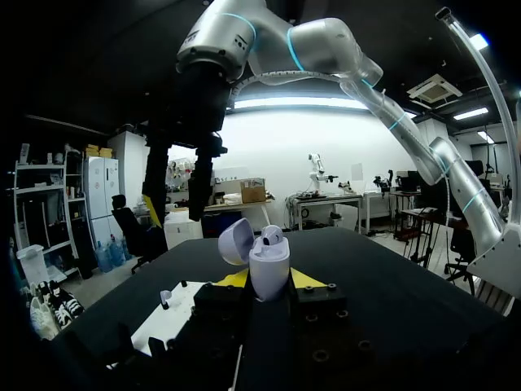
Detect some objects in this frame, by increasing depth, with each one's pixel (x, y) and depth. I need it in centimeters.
- white earbud: [271, 235]; 11.2 cm
- black office chair: [146, 244]; 175.3 cm
- cardboard box: [252, 190]; 244.1 cm

